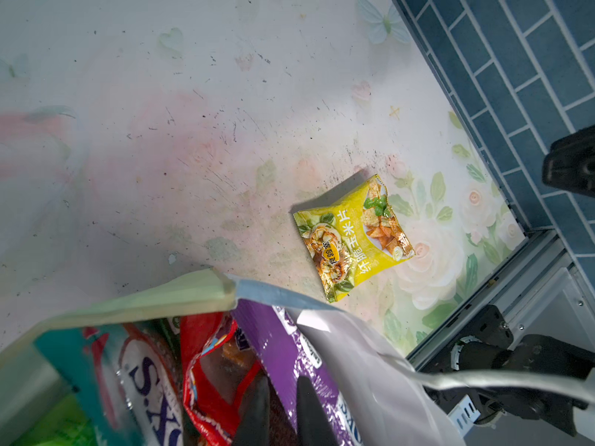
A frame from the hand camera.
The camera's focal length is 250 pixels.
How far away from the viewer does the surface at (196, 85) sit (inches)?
13.7 in.
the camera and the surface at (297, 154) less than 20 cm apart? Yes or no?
No.
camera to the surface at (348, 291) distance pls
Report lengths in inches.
14.4 in.
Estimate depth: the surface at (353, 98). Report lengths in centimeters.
42.0 cm.
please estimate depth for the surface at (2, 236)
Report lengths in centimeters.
25.9 cm.
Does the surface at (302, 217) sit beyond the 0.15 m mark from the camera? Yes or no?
Yes.
